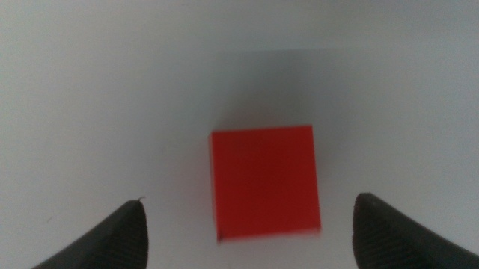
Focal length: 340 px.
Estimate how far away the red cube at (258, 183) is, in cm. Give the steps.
True span ≈ 5.2 cm
Edge pixels: (213, 187), (316, 178)
Apparent span = √((316 - 213)² + (187 - 178)²) = 103 px
Distance = focal length × true span / apparent span = 340 × 5.2 / 103 = 17.2 cm
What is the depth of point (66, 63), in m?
0.20
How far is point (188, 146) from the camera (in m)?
0.21
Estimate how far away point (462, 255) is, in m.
0.08
